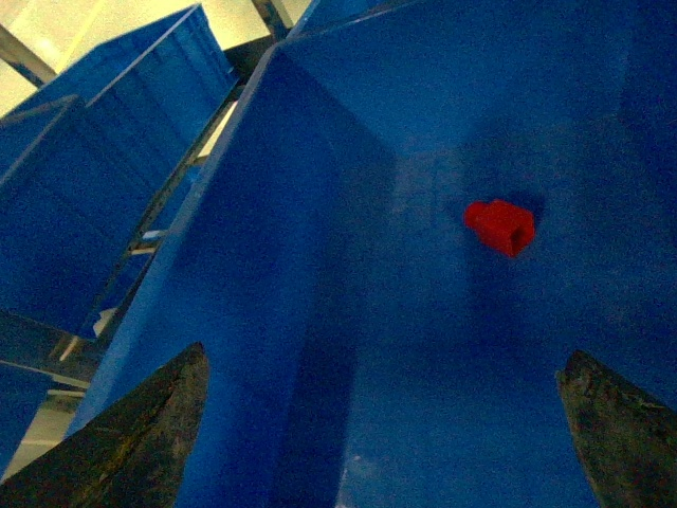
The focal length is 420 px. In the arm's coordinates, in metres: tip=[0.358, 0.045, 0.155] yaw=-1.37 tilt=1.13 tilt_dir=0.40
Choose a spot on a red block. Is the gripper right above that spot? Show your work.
Red block: at (500, 228)
Where the gripper would land: (491, 466)
Error right in the image ≈ 0.039 m
Error up in the image ≈ 0.185 m
Image right, in the arm's axes = (cos(yaw), sin(yaw)) = (cos(-1.37), sin(-1.37)) = (0.199, -0.980)
Image up, in the arm's axes = (-sin(yaw), cos(yaw)) = (0.980, 0.199)
Move = error right × image right + error up × image up = 0.039 × (0.199, -0.980) + 0.185 × (0.980, 0.199) = (0.189, -0.001) m
Goal = tip + move = (0.358, 0.045) + (0.189, -0.001) = (0.547, 0.044) m
Distance to move = √(0.189² + (-0.001)²) = 0.189 m
Lined up (within 0.02 m)? 0.189 ≥ 0.02, so no
